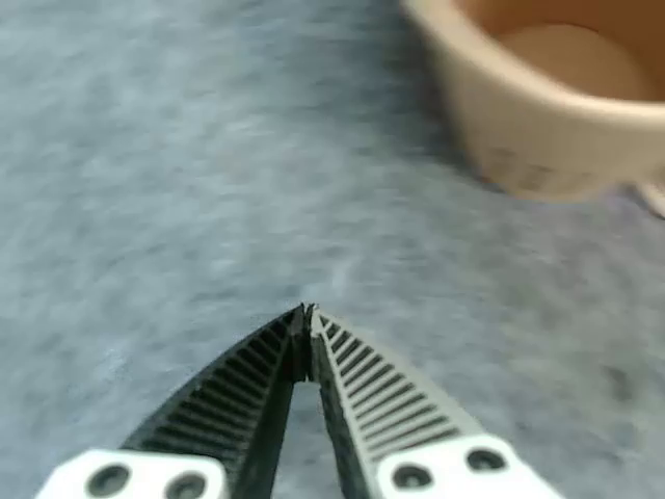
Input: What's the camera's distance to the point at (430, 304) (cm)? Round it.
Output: 13 cm
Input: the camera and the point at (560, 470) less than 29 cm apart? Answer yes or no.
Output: yes
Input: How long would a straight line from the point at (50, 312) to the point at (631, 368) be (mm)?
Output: 166 mm
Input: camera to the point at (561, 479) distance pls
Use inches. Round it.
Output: 5 in
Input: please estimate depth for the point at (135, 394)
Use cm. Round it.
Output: 13 cm
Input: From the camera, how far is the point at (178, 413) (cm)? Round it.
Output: 9 cm
